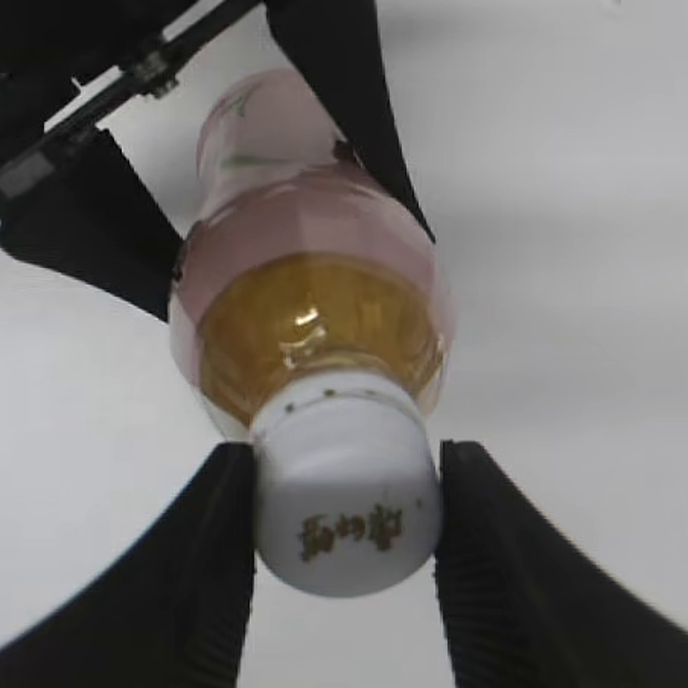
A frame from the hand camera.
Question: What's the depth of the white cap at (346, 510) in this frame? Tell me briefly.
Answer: Roughly 104 mm from the viewpoint.

